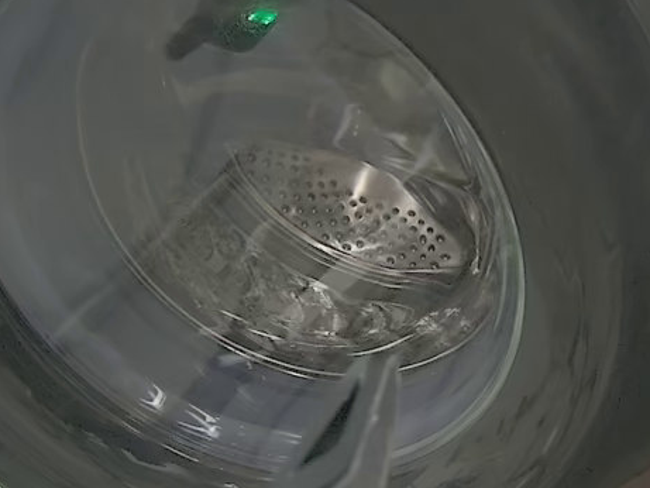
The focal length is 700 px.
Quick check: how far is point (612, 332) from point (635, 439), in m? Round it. Best guess: 0.06 m.
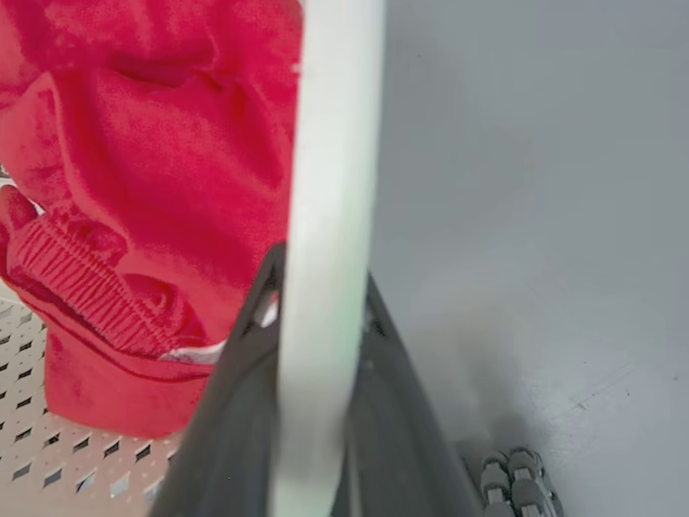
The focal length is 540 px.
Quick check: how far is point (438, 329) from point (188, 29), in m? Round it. Best guess: 0.32 m.
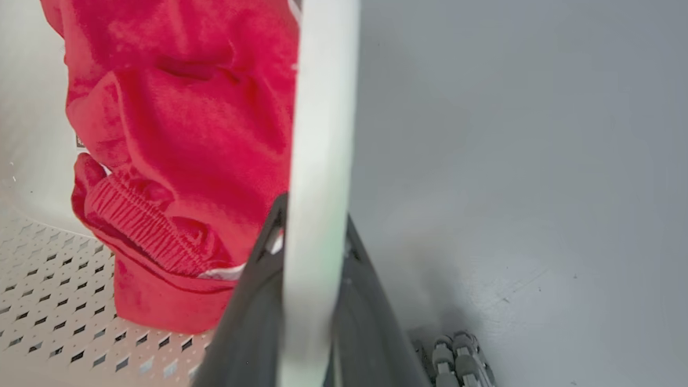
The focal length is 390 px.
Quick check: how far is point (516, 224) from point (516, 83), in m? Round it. Best guess: 0.14 m.
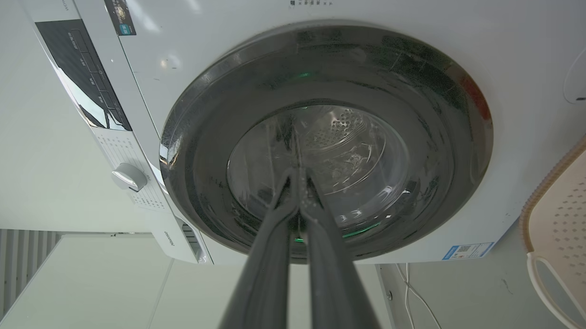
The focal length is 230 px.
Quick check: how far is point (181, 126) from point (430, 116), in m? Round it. Best guess: 0.33 m.
